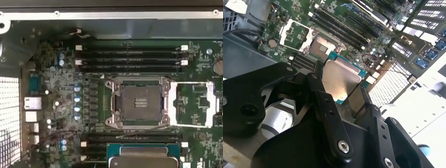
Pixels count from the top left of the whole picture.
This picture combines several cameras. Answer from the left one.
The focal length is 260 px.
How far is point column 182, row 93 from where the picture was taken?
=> 36.8 cm
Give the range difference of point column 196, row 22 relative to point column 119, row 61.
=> -9.2 cm
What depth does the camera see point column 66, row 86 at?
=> 37.9 cm
